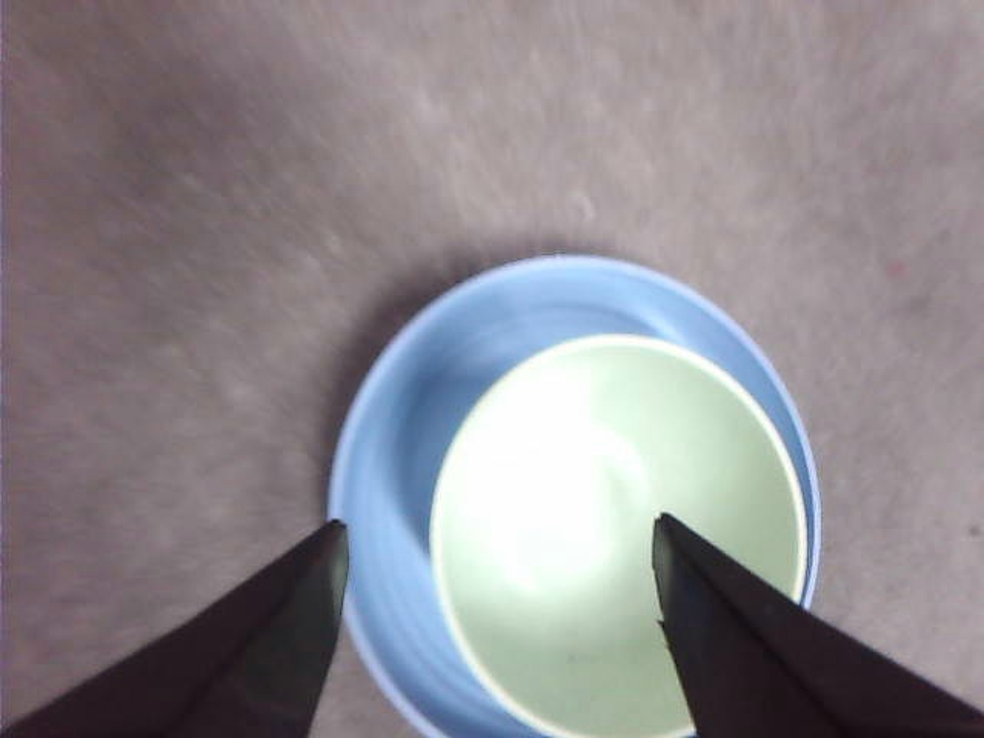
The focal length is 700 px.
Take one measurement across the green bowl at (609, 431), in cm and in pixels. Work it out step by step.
Actual span ≈ 13.7 cm
Edge pixels: (488, 689), (731, 379)
Span in the image = √((731 − 488)² + (689 − 379)²) = 394 px
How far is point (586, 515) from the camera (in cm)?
29.5
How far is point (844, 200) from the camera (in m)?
0.358
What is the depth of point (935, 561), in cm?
33.9
